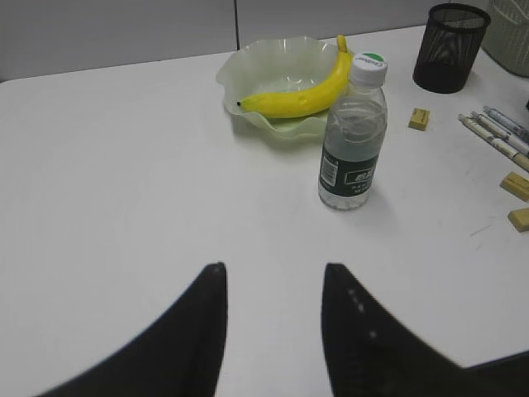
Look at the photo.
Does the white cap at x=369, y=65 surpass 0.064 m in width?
No.

